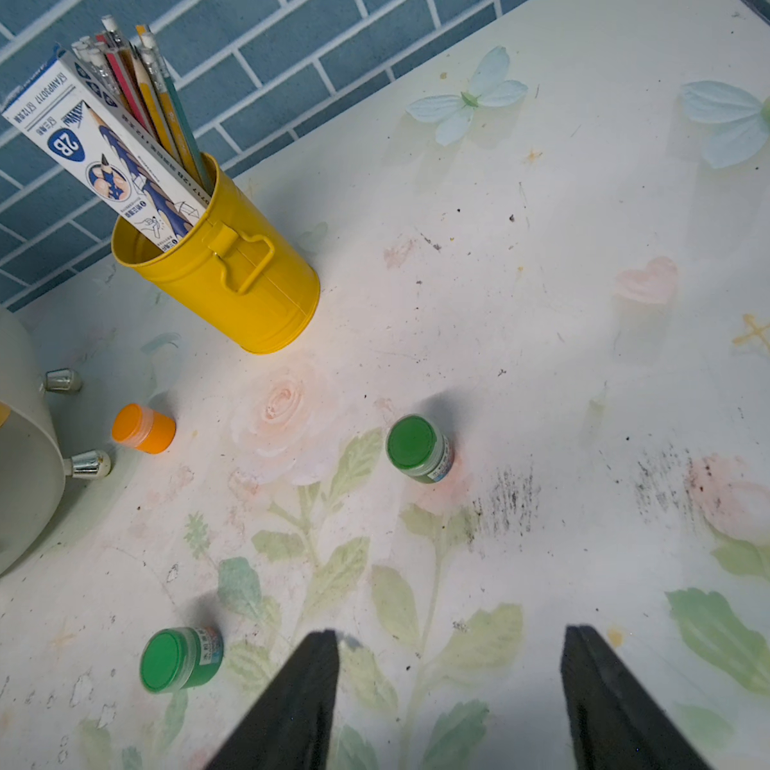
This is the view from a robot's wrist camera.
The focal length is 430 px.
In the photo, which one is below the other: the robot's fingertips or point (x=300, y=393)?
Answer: In the photo, the robot's fingertips are below point (x=300, y=393).
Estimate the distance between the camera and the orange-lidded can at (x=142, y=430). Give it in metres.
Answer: Somewhere near 0.360 m.
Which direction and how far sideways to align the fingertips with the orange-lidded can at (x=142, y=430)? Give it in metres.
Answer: 0.250 m left, roughly.
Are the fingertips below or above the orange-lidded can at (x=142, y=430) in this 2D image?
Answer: In the 2D image, the fingertips are below the orange-lidded can at (x=142, y=430).
